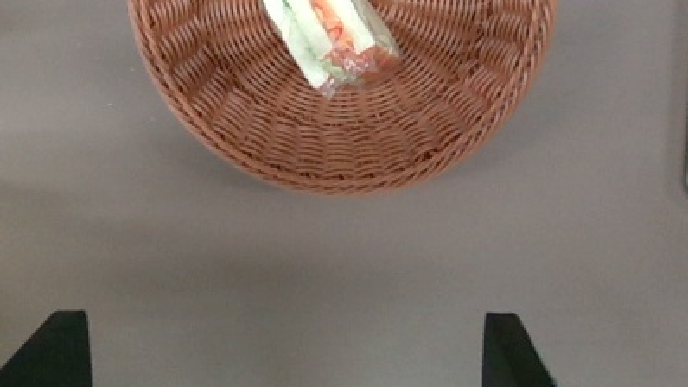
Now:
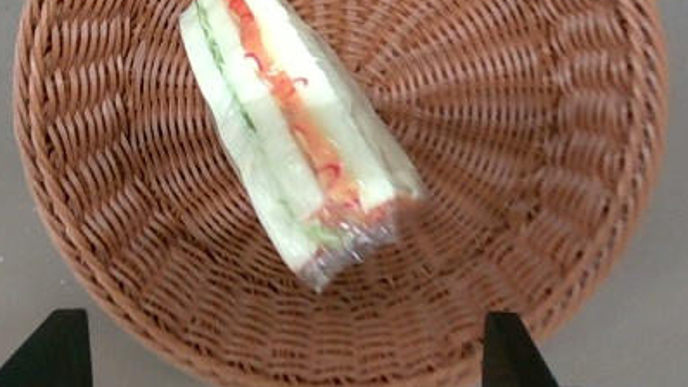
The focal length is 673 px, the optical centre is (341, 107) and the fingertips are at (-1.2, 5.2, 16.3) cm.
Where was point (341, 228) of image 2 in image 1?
[343, 63]
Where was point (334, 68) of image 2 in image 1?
out of view
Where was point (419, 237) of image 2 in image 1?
[397, 85]
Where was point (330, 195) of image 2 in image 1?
[337, 44]
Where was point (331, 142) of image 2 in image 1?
[337, 14]
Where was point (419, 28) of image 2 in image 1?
out of view
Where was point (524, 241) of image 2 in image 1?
[467, 87]
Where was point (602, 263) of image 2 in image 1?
[513, 100]
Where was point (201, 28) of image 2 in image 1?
out of view
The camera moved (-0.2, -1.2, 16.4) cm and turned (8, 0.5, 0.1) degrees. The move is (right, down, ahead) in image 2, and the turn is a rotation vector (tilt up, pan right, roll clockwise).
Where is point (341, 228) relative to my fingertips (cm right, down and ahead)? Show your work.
Same point in image 1: (343, 63)
Lens distortion: small
Corrected for the turn = (343, 63) rotated by (-8, -0.5, -0.1) degrees = (337, 157)
Shift in y = 157 - 228 = -71 px
Pixels from centre = 157 - 107 = 50 px
Depth = (focal length * move down - pixels from centre * move ahead) / shift = (673 * (-1.2) - 50 * 16.4) / (-71) = (-807.6 - 820) / (-71) = -1627.6 / (-71) = 22.9 cm
Right of the camera = (x - centre x) * depth / focal length = (341 - 341) * 22.9 / 673 = 0.0 cm
Down from the camera = (y - centre y) * depth / focal length = (228 - 107) * 22.9 / 673 = 4.1 cm
Offset = (right, down, depth) - fingertips = (0.0, 4.1, 22.9) - (-1.2, 5.2, 16.3) = (1.2, -1.1, 6.6) cm
Is that point where the fingertips would close? no
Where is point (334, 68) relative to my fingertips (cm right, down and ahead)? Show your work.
Same point in image 1: out of view, so can't triangulate
Depth by eye ≈ 26.5 cm
Right of the camera = (x - centre x) * depth / focal length = (334 - 341) * 26.5 / 673 = -0.3 cm
Down from the camera = (y - centre y) * depth / focal length = (68 - 107) * 26.5 / 673 = -1.5 cm
Offset = (right, down, depth) - fingertips = (-0.3, -1.5, 26.5) - (-1.2, 5.2, 16.3) = (0.9, -6.7, 10.2) cm
Is that point where the fingertips would close? no
